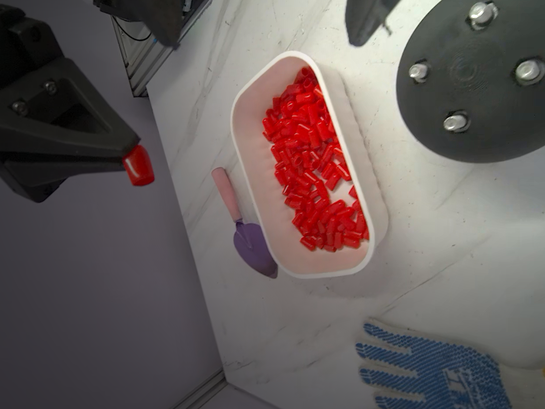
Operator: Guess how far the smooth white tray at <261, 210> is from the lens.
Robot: Estimated at 42.1 cm.
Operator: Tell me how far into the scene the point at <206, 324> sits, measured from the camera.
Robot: Roughly 78.9 cm.
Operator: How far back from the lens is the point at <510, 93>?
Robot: About 17.3 cm from the camera.
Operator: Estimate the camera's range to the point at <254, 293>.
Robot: Depth: 58.2 cm.
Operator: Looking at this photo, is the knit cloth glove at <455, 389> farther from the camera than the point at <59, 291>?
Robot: no
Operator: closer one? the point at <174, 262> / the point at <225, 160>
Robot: Closer: the point at <225, 160>
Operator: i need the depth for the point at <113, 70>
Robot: Approximately 74.0 cm.
